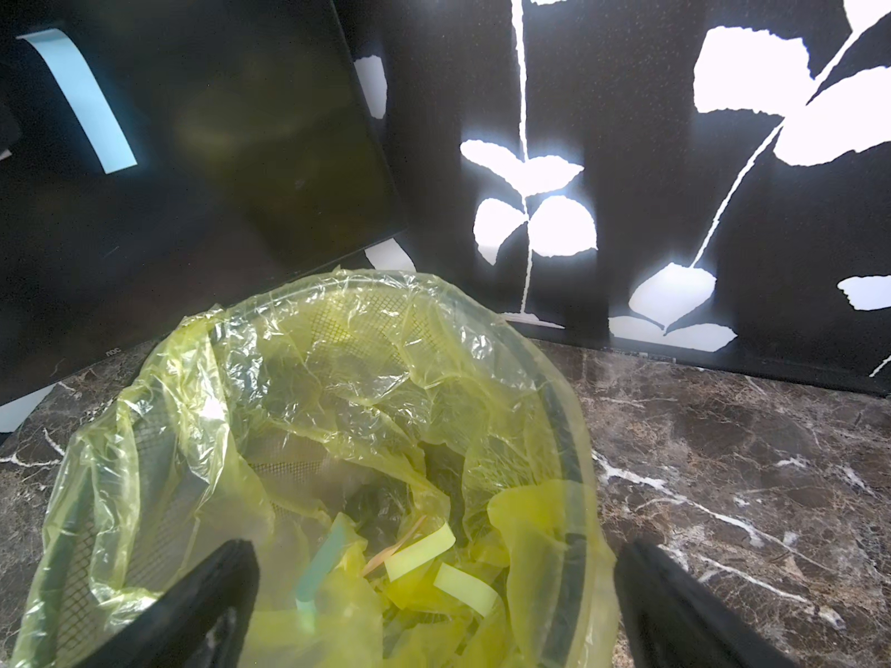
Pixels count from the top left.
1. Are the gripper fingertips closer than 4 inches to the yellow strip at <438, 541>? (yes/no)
no
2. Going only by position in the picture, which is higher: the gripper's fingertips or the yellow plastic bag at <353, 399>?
the yellow plastic bag at <353, 399>
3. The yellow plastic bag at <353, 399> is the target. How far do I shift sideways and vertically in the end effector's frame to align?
2.6 inches to the left, 3.4 inches down
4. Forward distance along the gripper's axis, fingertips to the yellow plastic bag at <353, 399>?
7.5 inches
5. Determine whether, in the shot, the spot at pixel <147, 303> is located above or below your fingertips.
above
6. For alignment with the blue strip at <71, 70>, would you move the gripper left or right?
left
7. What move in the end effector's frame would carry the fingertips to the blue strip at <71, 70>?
8.3 inches to the left, 4.8 inches up, 7.7 inches forward
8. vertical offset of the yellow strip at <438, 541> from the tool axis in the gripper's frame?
8.6 inches down
